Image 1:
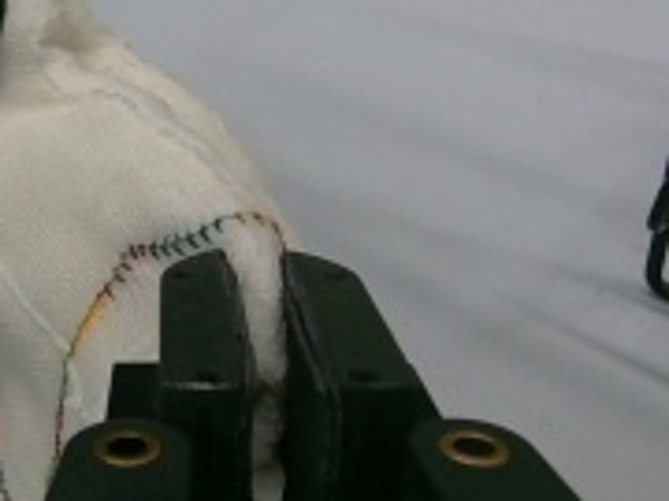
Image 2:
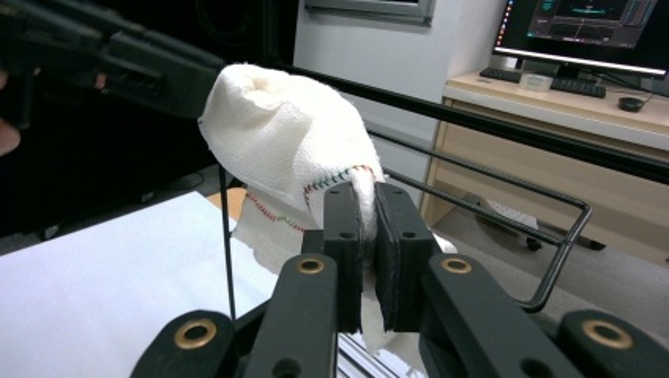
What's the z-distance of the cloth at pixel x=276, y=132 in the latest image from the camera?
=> 5.3 inches
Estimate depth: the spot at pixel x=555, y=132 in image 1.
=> 11.7 inches
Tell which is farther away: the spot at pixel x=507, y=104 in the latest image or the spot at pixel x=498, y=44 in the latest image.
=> the spot at pixel x=498, y=44 in the latest image
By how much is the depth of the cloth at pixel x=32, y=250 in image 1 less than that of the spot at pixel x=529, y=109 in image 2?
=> 38.4 inches
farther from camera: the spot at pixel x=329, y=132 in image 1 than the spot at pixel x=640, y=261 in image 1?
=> yes
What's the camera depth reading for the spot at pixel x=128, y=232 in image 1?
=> 5.0 inches
